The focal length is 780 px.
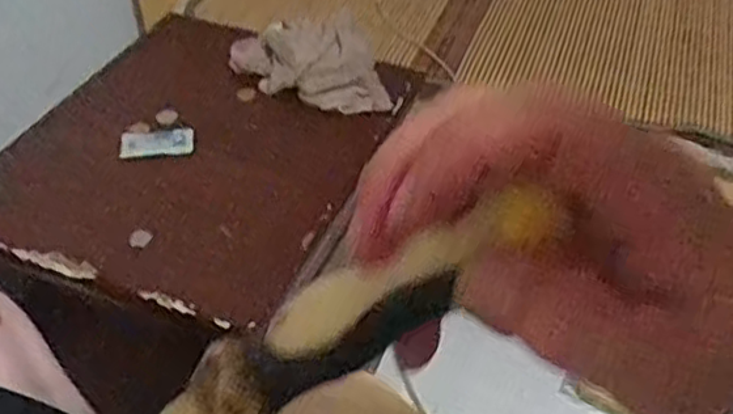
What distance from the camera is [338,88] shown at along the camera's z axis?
77.1cm

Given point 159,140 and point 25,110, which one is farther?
point 25,110

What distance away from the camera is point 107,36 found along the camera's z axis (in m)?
1.074

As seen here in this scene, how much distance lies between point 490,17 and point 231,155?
603 millimetres

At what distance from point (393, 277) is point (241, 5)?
124.1cm

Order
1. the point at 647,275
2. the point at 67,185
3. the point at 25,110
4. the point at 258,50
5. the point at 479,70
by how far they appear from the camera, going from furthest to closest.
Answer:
the point at 479,70
the point at 25,110
the point at 258,50
the point at 67,185
the point at 647,275

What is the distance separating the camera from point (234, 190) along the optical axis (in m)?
0.706

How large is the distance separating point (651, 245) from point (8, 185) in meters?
0.670

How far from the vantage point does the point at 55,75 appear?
1016 millimetres

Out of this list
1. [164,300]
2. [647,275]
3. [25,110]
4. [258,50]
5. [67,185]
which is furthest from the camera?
[25,110]

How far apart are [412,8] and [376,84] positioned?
495 mm

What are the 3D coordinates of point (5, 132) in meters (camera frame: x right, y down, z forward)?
(-0.444, -0.091, 0.962)

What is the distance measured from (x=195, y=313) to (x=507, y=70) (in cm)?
83.7

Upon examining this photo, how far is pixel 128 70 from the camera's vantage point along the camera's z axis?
2.697ft

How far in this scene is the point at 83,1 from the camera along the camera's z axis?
3.435 feet

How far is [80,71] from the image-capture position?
3.413ft

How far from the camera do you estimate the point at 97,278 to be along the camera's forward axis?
63.8 cm

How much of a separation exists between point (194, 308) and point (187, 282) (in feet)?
0.102

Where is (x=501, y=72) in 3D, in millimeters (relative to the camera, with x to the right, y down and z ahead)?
(226, -224, 1307)

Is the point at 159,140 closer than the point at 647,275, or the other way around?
the point at 647,275

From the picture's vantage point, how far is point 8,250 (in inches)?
25.61

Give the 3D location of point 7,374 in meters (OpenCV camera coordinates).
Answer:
(-0.333, 0.155, 0.725)

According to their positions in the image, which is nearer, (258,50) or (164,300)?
(164,300)
